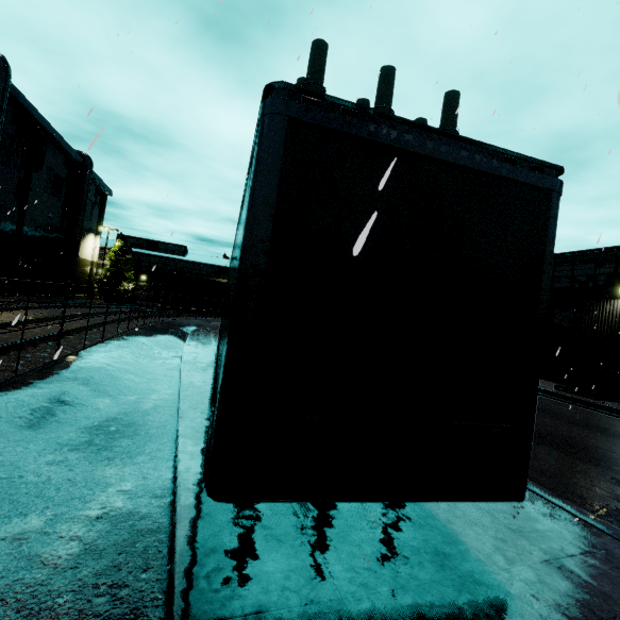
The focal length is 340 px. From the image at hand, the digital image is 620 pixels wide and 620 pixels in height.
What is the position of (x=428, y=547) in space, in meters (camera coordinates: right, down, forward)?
(1.20, 2.40, 3.57)

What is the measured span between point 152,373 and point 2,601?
842 cm

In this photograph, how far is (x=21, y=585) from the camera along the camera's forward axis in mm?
3017

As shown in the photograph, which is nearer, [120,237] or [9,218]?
[9,218]

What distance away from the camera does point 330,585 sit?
2.89m

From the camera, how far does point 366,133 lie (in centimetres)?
244

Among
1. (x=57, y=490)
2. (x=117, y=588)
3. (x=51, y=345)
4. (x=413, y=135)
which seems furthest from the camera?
(x=51, y=345)

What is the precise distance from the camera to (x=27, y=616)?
2763 millimetres

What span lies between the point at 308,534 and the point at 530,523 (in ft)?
9.39

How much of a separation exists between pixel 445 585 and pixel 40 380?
28.0ft

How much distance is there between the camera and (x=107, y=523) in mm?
3913

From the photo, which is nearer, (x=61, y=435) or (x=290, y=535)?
(x=290, y=535)

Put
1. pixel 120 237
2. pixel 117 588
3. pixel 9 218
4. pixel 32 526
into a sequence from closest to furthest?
pixel 117 588, pixel 32 526, pixel 9 218, pixel 120 237

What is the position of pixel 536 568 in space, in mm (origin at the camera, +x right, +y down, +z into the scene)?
(2247, 2548, 3482)

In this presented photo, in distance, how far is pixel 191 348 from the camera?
14095 millimetres

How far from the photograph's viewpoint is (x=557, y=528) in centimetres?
429

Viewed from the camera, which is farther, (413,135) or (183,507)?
(183,507)

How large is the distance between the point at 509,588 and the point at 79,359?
36.0ft

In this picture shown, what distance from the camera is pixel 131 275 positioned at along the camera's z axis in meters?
50.1

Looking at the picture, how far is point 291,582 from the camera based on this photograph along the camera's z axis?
287 cm

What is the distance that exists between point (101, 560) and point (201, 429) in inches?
95.8

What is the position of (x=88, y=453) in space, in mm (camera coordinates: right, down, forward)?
(-3454, 2213, 5388)

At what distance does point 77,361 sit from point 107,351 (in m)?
1.97
